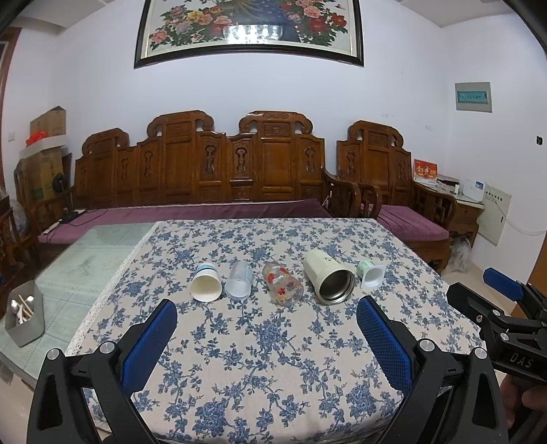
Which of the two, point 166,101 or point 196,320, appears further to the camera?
point 166,101

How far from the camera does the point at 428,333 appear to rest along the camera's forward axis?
1.168 feet

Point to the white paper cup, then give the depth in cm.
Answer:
(206,283), 45.7 cm

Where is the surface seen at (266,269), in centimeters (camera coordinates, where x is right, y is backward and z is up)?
(-1.7, -51.6, -11.2)

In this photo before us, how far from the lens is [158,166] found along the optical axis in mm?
1462

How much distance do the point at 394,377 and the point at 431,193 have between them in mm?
1759

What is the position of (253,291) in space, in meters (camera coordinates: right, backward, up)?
(-0.046, -0.507, -0.165)

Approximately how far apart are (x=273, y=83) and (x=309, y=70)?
0.30 metres

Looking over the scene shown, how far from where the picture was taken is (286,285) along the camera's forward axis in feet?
1.55

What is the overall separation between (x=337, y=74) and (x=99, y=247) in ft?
6.10

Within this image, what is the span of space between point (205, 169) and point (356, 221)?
42.31 inches

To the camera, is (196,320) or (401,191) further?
(401,191)

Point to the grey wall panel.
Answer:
[473, 97]

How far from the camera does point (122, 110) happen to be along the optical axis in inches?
52.33

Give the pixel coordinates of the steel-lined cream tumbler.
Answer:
(328, 282)

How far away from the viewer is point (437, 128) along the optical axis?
5.141 ft

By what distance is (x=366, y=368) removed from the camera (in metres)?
0.30

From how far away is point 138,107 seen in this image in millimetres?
1347

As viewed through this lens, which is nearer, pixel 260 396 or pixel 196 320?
pixel 260 396

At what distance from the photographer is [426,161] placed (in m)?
1.63
